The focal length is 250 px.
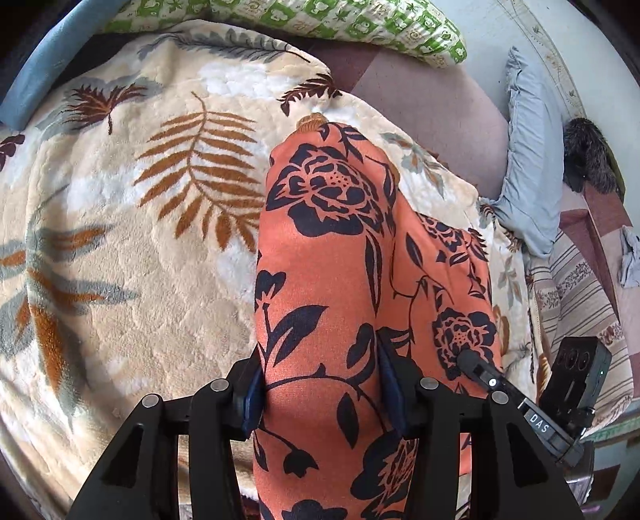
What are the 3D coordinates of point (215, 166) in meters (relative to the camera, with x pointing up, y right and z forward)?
(0.087, -0.088, 0.177)

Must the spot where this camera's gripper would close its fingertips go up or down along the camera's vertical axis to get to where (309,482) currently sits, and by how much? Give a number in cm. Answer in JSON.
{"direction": "down", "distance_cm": 4.4}

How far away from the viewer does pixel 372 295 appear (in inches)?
4.13

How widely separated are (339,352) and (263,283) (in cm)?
4.2

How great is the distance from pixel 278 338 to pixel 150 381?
0.102 meters

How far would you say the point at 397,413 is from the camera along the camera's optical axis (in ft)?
0.224

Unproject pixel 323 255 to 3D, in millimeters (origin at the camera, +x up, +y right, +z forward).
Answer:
(7, 0, 102)

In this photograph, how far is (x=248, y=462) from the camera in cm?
12.9

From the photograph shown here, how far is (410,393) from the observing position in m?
0.071

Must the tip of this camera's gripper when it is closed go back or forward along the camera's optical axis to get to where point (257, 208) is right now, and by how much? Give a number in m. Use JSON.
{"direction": "forward", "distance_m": 0.059}

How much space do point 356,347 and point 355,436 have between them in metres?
0.035

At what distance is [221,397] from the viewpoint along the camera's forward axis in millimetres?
67

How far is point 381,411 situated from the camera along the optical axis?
0.084 m

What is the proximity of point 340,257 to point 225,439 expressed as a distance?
8.0 centimetres

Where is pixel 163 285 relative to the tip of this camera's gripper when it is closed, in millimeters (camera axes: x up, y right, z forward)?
(26, -101, 6)

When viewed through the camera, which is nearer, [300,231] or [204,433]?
[204,433]

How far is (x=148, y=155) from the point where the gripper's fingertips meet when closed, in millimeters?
188

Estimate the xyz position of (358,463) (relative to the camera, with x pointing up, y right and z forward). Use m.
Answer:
(-0.075, 0.014, 0.076)

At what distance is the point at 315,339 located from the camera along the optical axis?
0.288 feet

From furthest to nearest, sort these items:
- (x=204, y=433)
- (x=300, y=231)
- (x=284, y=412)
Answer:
(x=300, y=231)
(x=284, y=412)
(x=204, y=433)

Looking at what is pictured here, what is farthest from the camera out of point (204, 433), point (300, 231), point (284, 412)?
point (300, 231)

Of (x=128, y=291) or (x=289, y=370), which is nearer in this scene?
(x=289, y=370)

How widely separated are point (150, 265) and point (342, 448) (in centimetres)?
15.0

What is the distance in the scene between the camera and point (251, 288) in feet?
0.554

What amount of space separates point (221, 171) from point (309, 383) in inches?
6.90

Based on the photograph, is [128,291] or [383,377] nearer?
[383,377]

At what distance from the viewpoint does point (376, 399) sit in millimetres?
84
